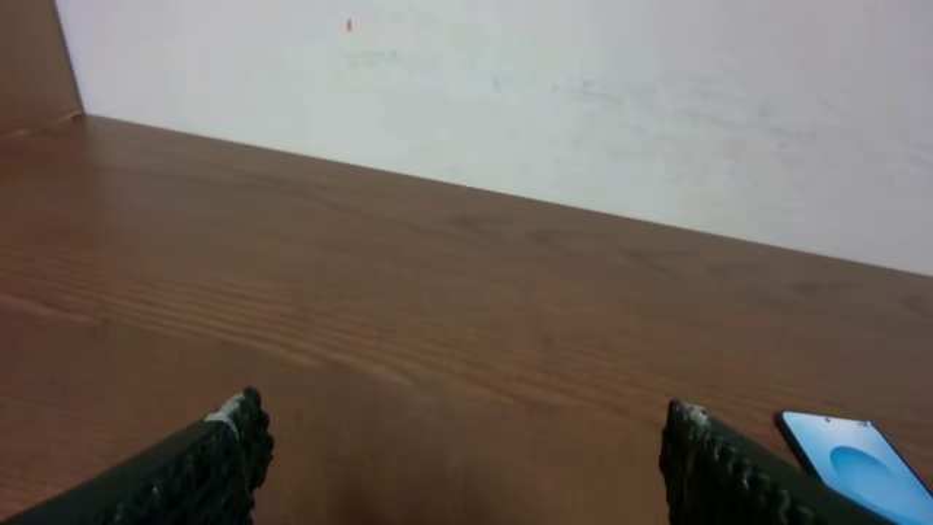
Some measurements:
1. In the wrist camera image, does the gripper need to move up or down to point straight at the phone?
Down
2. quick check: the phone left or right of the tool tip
Right
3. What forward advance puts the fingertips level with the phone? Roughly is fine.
161 mm
